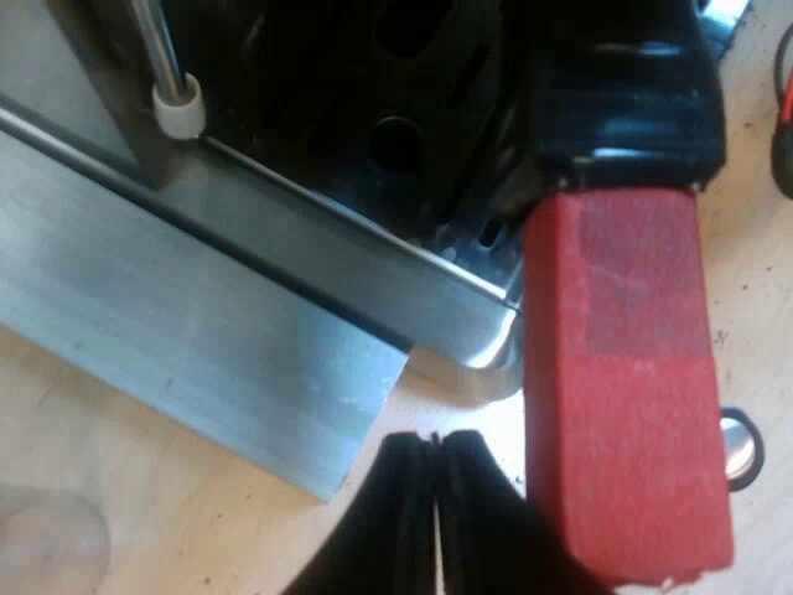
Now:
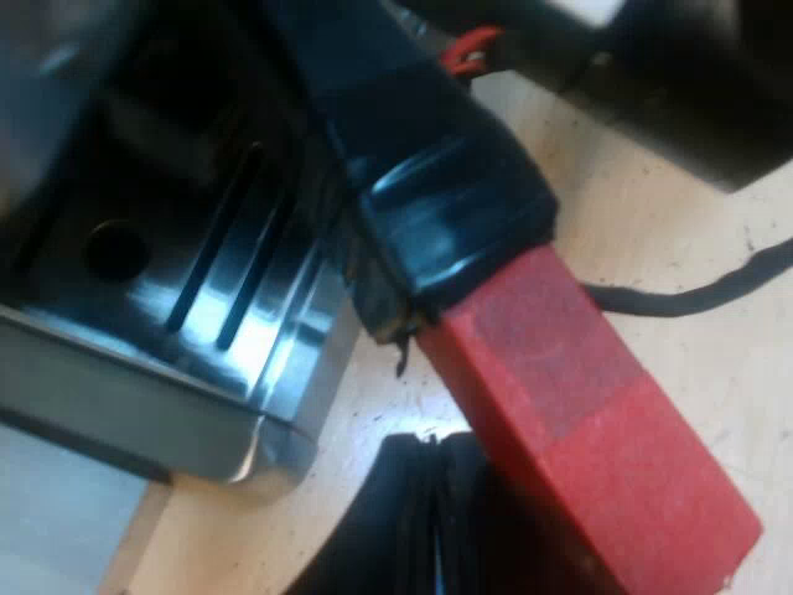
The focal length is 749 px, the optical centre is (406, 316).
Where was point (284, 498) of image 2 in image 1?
[490, 404]
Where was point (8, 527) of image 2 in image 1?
[287, 377]
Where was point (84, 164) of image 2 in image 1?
[372, 64]
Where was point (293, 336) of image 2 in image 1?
hidden
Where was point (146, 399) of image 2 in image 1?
[414, 282]
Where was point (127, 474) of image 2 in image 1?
[390, 347]
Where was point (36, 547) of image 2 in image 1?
[311, 398]
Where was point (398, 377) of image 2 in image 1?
hidden
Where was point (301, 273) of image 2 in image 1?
hidden
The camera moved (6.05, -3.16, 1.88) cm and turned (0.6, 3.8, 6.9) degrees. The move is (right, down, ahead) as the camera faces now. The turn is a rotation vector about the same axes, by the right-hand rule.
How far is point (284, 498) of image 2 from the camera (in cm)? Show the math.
Match in image 1: (490, 404)
Lens distortion: small
Without the rotation = (490, 404) rotated by (-0.6, -3.8, -6.9) degrees = (451, 404)
Shift in x = 451 − 284 = 167 px
Pixels from centre = 451 − 406 = 45 px
Depth = (focal length × move right − pixels from centre × move ahead) / shift = (749 × 6.05 − 45 × 1.88) / 167 = (4531.45 − 84.6) / 167 = 4446.85 / 167 = 26.6 cm
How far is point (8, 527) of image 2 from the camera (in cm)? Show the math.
Match in image 1: (287, 377)
Lens distortion: small
Without the rotation = (287, 377) rotated by (-0.6, -3.8, -6.9) degrees = (244, 403)
Shift in x = 244 − 8 = 236 px
Pixels from centre = 244 − 406 = -162 px
Depth = (focal length × move right − pixels from centre × move ahead) / shift = (749 × 6.05 − (-162) × 1.88) / 236 = (4531.45 − (-304.56)) / 236 = 4836.01 / 236 = 20.5 cm
